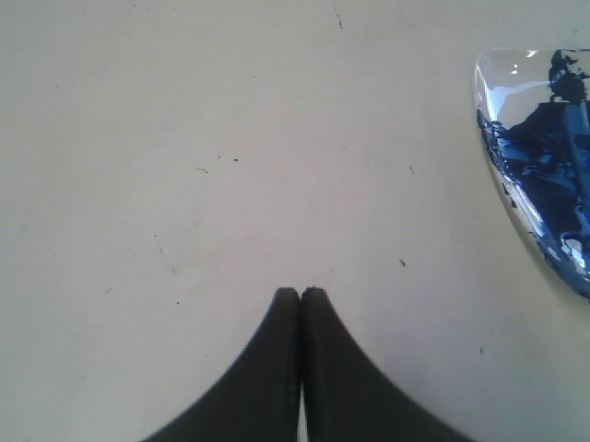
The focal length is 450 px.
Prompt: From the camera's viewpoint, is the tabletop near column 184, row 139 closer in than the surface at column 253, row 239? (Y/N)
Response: N.

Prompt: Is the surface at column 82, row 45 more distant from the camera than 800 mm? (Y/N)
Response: N.

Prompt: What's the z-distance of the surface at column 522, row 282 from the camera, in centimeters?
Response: 25.0

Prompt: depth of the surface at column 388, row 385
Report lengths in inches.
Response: 3.0

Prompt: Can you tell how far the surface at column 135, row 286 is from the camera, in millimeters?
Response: 252

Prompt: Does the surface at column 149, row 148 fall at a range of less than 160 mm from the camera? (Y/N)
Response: N.

